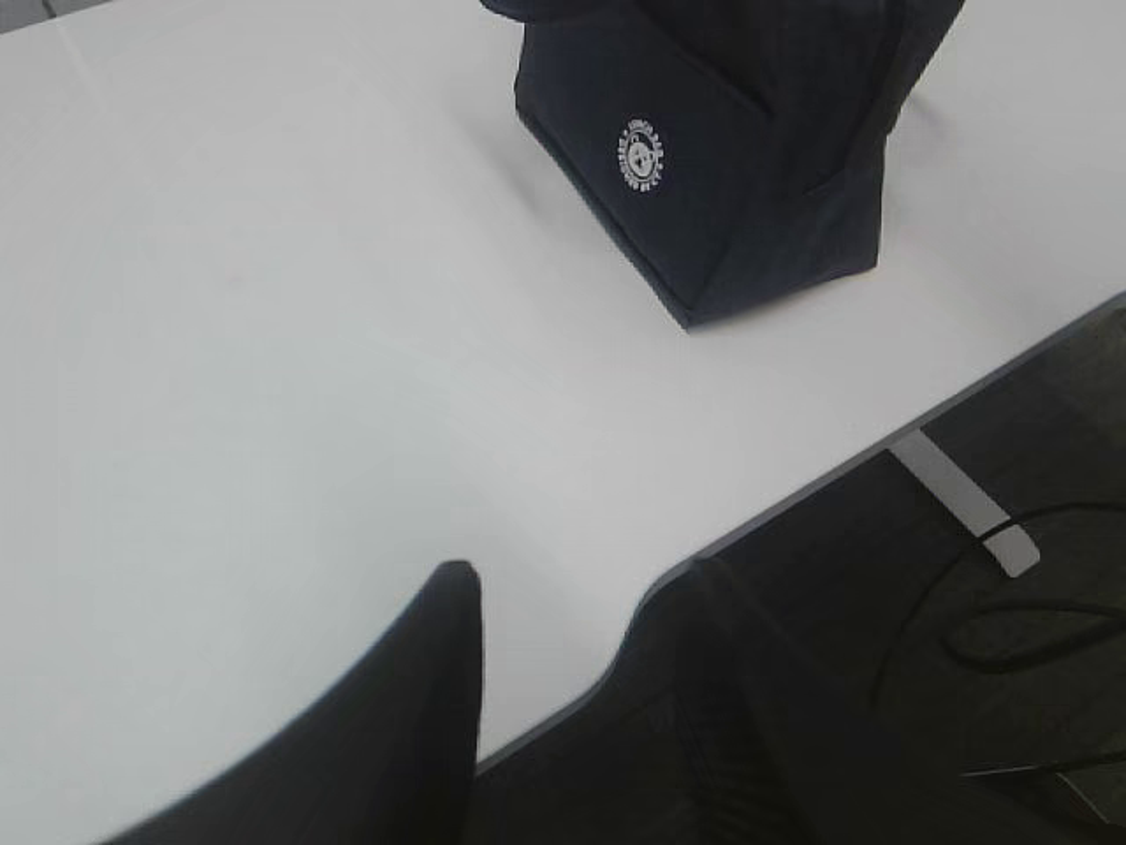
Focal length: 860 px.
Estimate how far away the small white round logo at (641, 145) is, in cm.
42.4
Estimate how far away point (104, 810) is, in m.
0.324
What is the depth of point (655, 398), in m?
0.432
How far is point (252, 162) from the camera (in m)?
0.535
